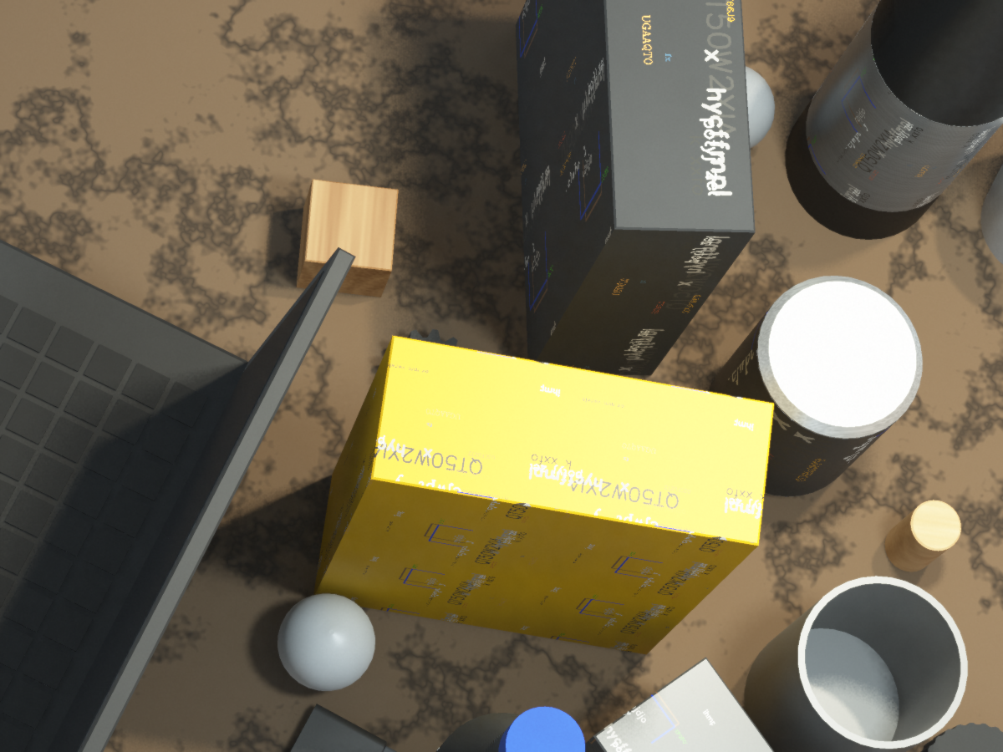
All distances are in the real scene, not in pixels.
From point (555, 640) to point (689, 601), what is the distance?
0.380ft

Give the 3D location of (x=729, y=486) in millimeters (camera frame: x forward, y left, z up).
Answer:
(1218, -89, -43)

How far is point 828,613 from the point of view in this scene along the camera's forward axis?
139.4 centimetres

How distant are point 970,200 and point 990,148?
30 millimetres

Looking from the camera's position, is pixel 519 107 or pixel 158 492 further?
pixel 519 107

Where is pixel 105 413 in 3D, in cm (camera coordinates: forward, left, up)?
(139.3, 17.7, -1.7)

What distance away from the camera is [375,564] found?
1.321 metres

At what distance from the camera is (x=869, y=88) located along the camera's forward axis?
136.5cm

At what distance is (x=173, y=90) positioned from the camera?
1455 mm

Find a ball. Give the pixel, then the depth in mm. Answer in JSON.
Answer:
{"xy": [326, 642], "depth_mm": 1348}

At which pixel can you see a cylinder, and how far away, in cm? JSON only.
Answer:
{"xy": [923, 536], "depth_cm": 140.6}

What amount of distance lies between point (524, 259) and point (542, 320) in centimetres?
5.7

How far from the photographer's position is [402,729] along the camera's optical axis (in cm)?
138.6

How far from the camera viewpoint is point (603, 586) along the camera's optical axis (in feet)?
4.287

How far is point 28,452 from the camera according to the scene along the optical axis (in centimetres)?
138.1

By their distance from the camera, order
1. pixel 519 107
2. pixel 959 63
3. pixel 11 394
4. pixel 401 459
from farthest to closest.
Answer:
pixel 519 107
pixel 11 394
pixel 959 63
pixel 401 459

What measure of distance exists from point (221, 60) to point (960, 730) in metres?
0.461

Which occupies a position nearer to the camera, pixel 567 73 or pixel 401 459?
pixel 401 459

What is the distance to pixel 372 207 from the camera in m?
1.412
